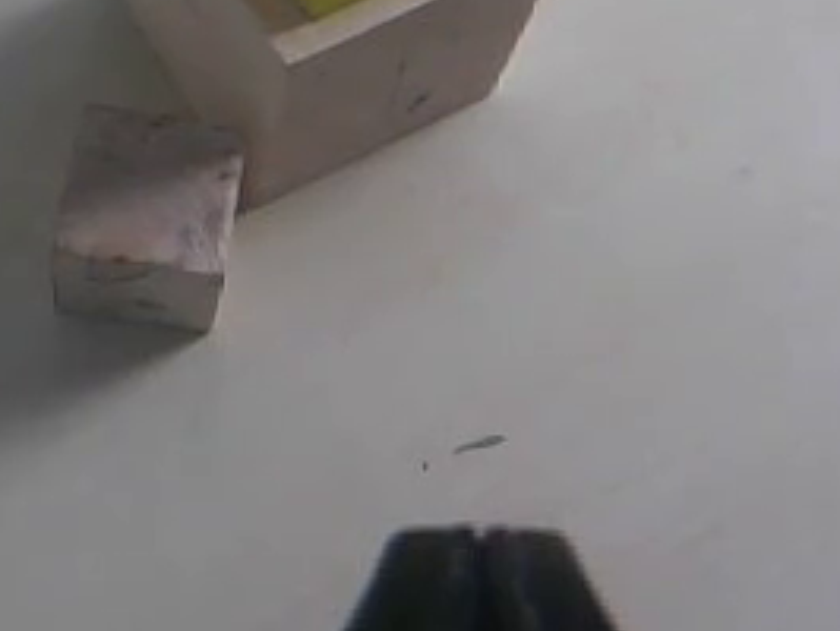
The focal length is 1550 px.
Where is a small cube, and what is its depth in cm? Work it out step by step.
Pixel: (150, 194)
Endpoints: (128, 321), (164, 119)
Apparent span = sqrt((164 - 128)^2 + (321 - 119)^2) = 205 px
Actual span ≈ 5.1 cm
Distance from the camera = focal length * actual span / apparent span = 1550 * 5.1 / 205 = 38.6 cm
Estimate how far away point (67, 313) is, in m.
0.385
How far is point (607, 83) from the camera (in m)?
0.447
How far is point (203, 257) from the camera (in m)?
0.357
